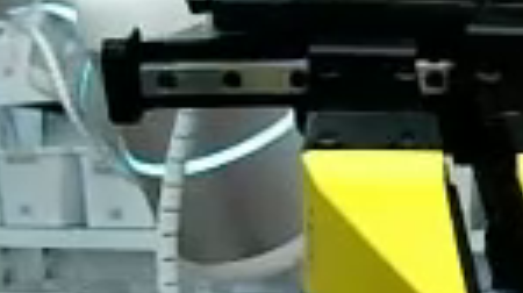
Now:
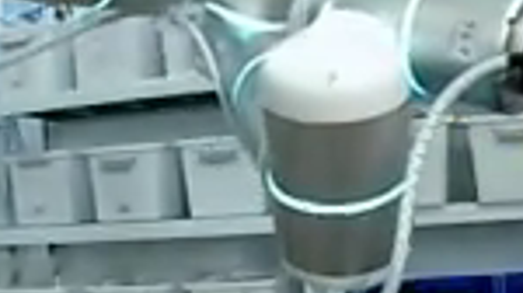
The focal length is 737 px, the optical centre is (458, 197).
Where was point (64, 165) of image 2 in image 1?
[54, 163]
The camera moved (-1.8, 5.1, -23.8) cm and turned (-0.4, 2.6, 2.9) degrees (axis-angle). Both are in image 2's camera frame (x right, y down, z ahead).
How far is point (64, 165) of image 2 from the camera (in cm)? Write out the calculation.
Match in image 1: (54, 163)
Lens distortion: too large to triangulate
Depth ≈ 208.8 cm
